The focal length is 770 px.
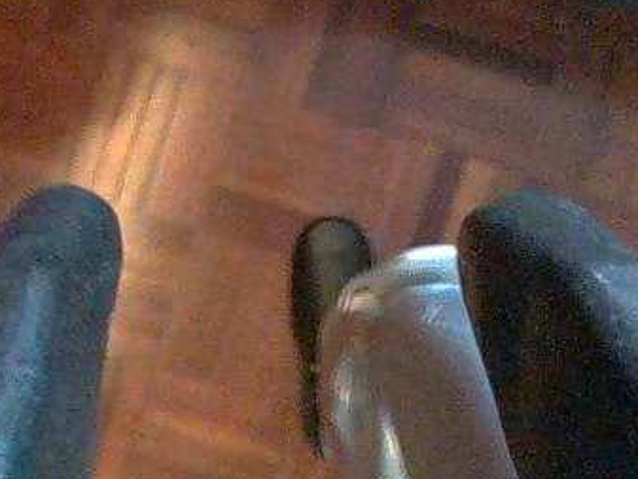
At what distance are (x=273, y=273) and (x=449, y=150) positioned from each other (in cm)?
18.3

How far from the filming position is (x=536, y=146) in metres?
0.66

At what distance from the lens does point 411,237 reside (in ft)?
2.18

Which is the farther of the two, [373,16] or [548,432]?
[373,16]

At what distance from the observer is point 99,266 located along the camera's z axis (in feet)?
0.27

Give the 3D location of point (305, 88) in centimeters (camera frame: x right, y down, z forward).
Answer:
(-1.3, -13.0, 64.5)

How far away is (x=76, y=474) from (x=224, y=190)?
586mm

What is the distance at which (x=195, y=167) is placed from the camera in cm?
64.8

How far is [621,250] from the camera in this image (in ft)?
0.27

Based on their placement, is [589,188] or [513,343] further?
[589,188]

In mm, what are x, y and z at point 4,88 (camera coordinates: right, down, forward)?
(-275, -133, 634)

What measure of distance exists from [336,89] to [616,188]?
0.824 ft

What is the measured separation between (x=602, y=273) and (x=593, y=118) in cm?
62.8

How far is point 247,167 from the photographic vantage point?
2.136 feet

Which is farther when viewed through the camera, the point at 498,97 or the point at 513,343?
the point at 498,97

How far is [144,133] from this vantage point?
0.64 m

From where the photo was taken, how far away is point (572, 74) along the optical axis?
656 mm

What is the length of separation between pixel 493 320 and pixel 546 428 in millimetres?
18

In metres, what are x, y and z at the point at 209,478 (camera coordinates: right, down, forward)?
(-0.098, 0.207, 0.677)

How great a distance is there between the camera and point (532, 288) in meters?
0.08

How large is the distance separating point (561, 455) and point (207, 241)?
23.22 inches
